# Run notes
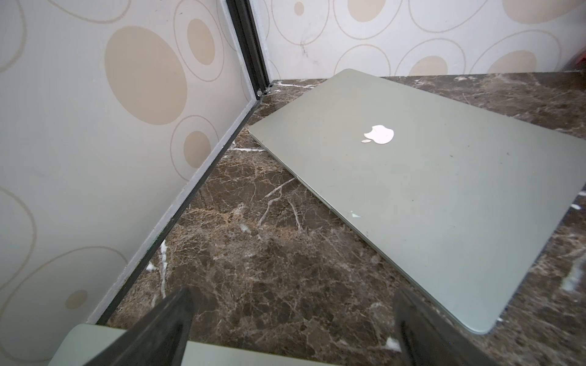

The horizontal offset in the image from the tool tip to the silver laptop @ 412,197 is 4 inches to the right.
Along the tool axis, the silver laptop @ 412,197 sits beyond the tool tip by 4 inches.
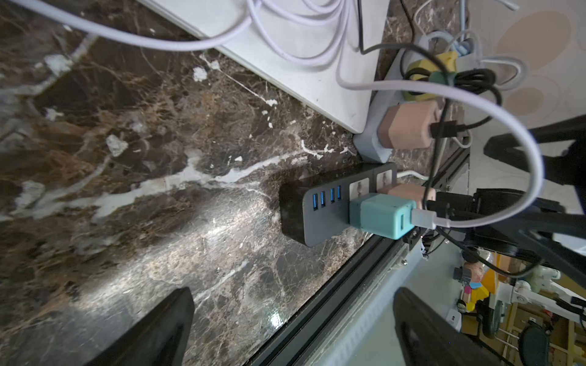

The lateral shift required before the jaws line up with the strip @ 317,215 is 1 inch to the right.
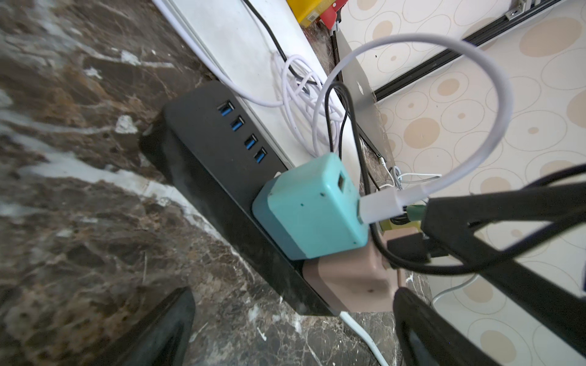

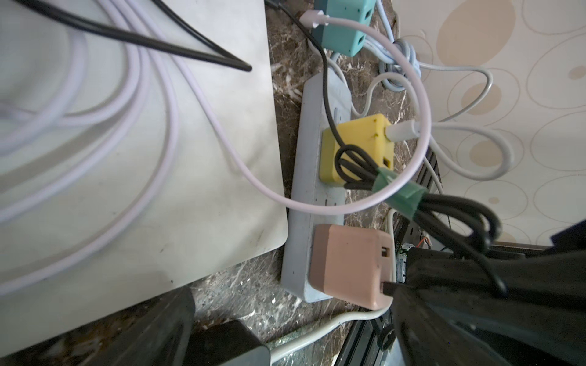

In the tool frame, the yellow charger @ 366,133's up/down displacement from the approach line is 2 inches up.
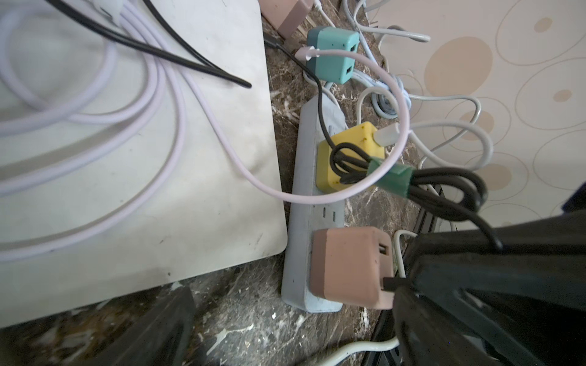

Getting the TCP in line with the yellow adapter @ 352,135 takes 2 inches to the right and 2 inches up.
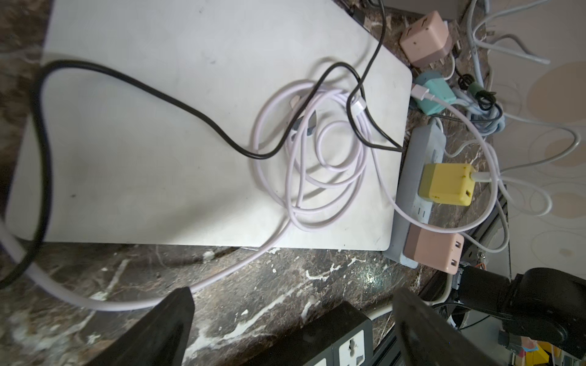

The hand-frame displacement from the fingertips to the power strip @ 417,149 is 7 inches to the right, 0 inches up and 8 inches forward.
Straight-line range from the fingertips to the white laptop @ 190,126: 4 inches.
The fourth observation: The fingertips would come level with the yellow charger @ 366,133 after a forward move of 3 inches.
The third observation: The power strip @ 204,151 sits 3 inches from the gripper's fingertips.
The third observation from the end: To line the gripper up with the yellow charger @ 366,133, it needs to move 2 inches to the right.
